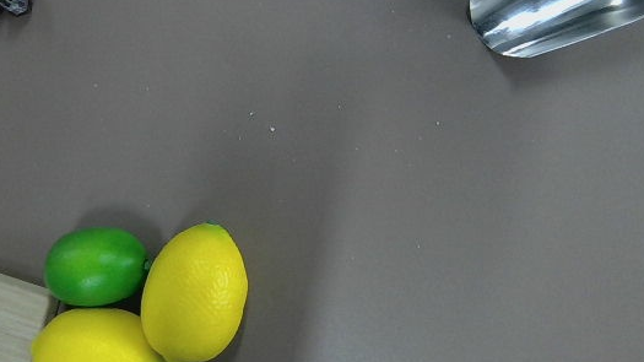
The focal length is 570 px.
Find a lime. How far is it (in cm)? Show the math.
Pixel: (95, 266)
Edges: (46, 266), (146, 266)
Size in the image = 146 - 46 = 100 px
True size ≈ 6.5 cm
Depth = focal length × true size / size in the image = 570 × 6.5 / 100 = 37.0 cm
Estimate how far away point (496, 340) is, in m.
0.383
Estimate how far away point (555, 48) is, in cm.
38.3
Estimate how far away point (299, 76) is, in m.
0.417
